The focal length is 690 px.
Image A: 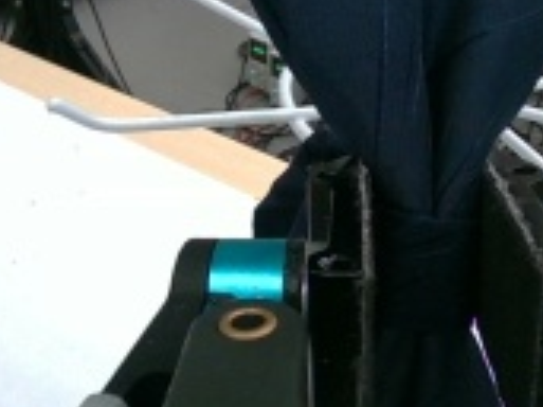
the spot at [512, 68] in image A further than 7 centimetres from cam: Yep
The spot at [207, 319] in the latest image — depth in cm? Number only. 7.1
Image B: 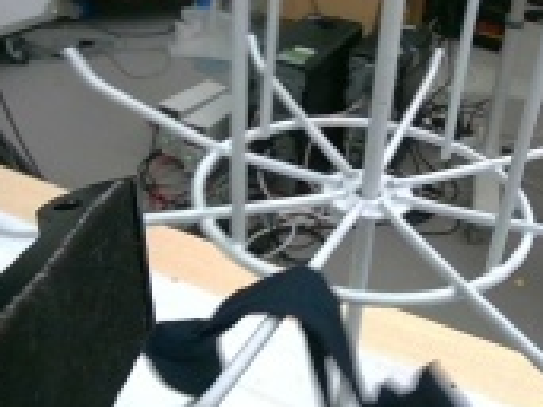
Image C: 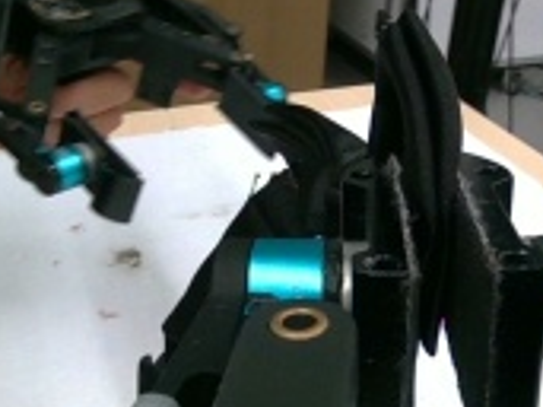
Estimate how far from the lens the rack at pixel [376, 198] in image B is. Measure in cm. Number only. 19.7
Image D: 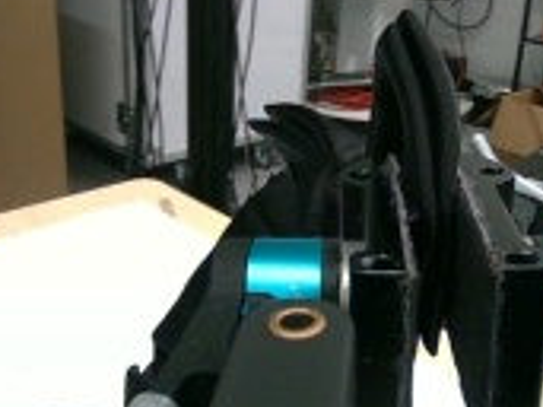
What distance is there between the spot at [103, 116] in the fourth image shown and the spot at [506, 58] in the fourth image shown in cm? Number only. 198.9
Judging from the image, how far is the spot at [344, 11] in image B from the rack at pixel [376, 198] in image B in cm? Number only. 243.4
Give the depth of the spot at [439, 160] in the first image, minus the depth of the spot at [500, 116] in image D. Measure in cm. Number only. -256.5
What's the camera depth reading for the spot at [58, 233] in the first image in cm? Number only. 45.7
